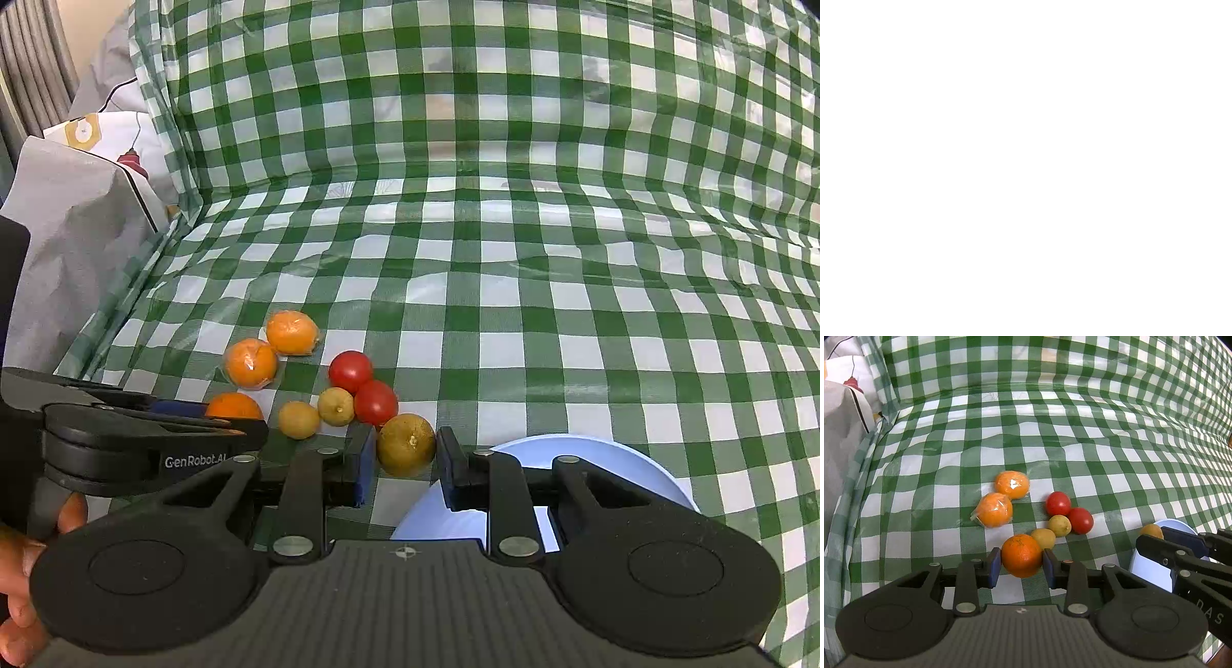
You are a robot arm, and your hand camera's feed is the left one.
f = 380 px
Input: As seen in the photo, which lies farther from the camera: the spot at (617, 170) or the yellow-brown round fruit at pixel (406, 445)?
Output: the spot at (617, 170)
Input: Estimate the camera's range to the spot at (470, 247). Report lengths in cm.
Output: about 35.2 cm
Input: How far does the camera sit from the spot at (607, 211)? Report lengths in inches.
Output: about 13.9 in
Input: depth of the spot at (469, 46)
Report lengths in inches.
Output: about 12.7 in
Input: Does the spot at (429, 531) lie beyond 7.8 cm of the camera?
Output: yes
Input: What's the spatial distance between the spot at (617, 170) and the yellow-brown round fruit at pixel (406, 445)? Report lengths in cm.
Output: about 44.2 cm
